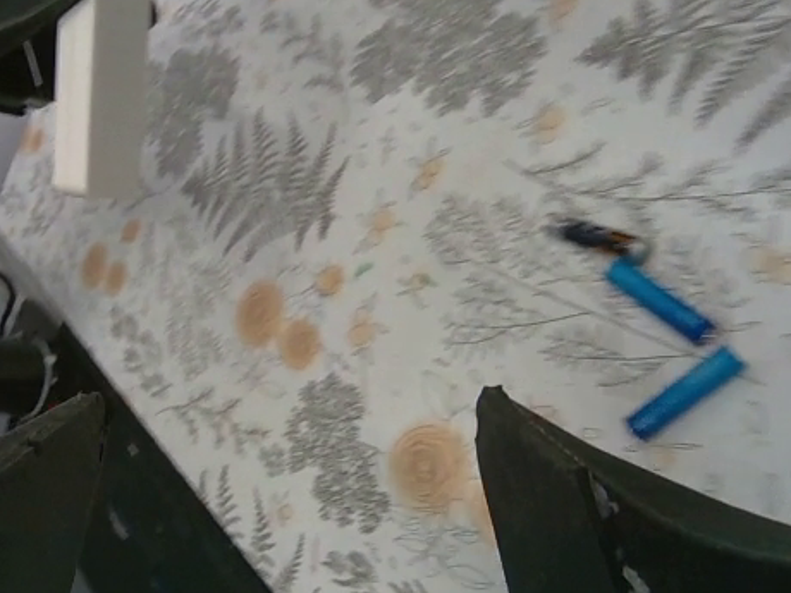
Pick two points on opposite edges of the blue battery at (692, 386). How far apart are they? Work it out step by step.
Real size ~ 4.2 cm
Endpoints: (631, 432), (735, 355)
Apparent size = sqrt((735 - 631)**2 + (432 - 355)**2) = 129 px
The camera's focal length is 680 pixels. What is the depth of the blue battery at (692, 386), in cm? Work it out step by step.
Depth = focal length * real size / apparent size = 680 * 4.2 / 129 = 22.1 cm
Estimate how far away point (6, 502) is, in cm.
9.9
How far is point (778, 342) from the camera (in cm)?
22.2
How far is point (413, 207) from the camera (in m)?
0.34
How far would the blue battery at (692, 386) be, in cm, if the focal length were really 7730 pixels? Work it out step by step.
Depth = focal length * real size / apparent size = 7730 * 4.2 / 129 = 251.7 cm
